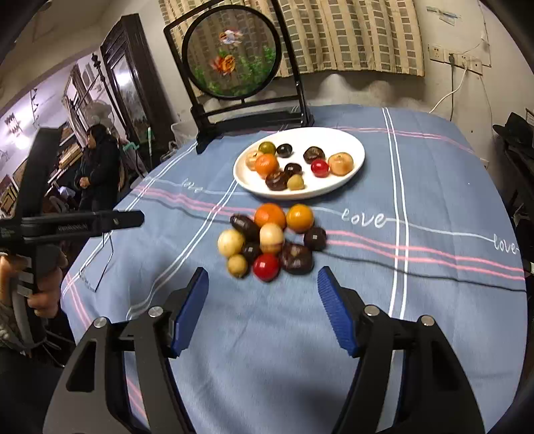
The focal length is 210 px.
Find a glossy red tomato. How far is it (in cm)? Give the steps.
Pixel: (266, 267)
Edge pixels: (257, 257), (276, 276)
Span in pixels = √((276 - 257)² + (276 - 257)²) = 27 px
Real span ≈ 3.1 cm
Depth = focal length · real span / span in pixels = 210 · 3.1 / 27 = 24.1 cm
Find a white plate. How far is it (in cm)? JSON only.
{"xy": [330, 141], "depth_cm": 41.1}
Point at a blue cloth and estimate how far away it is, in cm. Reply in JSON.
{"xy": [264, 365], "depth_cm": 16.6}
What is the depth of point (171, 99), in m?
1.404
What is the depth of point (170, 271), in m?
0.293
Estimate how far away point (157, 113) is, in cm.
135.0
